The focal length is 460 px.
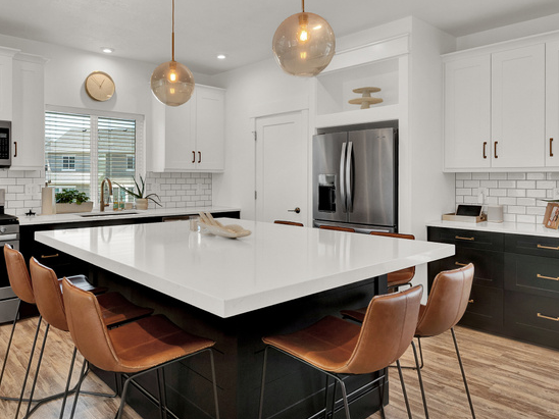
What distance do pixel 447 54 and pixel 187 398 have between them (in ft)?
12.5

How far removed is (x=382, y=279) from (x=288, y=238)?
570 millimetres

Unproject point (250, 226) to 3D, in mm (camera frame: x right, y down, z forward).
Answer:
(-216, 114, 3250)

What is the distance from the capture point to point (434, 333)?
211 cm

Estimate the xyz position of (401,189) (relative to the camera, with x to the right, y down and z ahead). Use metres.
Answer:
(1.07, -0.19, 4.20)

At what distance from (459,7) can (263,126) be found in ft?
8.08

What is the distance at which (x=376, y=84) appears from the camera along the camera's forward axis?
477 cm

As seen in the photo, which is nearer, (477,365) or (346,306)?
(346,306)

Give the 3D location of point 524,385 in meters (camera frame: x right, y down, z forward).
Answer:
(1.51, 1.09, 3.09)

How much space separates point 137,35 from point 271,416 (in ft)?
12.5

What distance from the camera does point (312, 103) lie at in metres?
4.88

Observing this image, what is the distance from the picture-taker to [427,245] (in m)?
2.39

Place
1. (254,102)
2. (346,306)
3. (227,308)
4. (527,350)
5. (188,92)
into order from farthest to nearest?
(254,102) > (527,350) > (188,92) > (346,306) > (227,308)

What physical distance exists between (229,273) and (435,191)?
3.20 meters

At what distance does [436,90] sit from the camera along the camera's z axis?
4.38 meters

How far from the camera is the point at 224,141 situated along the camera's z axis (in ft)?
20.0

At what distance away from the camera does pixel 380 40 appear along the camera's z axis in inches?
166

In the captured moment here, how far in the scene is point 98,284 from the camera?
2.84 metres

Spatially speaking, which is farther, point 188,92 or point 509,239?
point 509,239

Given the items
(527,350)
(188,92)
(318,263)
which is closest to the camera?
(318,263)

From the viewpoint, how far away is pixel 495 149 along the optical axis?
4197 mm

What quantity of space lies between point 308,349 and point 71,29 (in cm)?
389

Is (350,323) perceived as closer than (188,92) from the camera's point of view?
Yes
